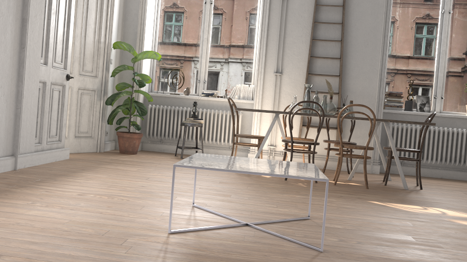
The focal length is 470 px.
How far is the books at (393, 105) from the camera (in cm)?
712.7
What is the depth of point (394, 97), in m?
7.12
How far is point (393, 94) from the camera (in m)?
7.12
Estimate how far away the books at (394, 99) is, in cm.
714.0
